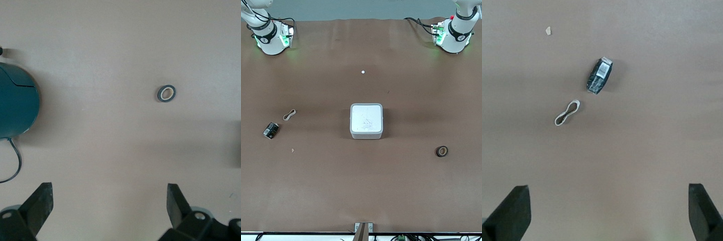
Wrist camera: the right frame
At its longest, the black wrapper packet @ (600,75) measures roughly 8.0 centimetres.
The real-world width of the black wrapper packet @ (600,75) is close to 3.9 centimetres.
